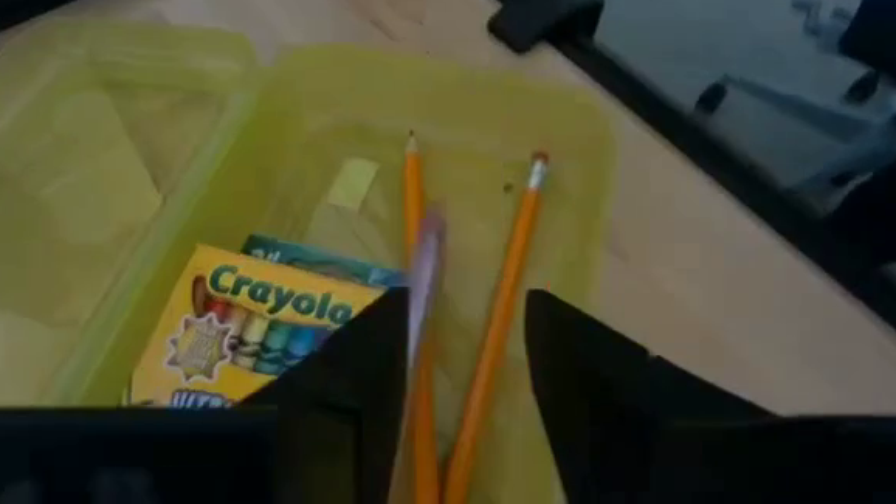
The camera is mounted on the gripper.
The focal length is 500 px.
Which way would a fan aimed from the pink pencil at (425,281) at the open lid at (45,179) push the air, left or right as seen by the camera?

left

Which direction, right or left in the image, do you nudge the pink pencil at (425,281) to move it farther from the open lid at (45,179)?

right

